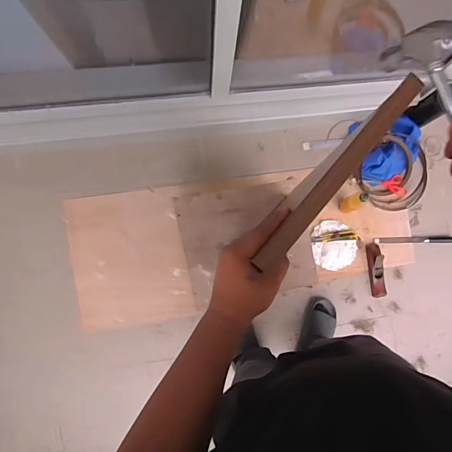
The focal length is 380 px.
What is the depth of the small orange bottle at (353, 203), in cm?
131.6
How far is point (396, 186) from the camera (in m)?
1.40
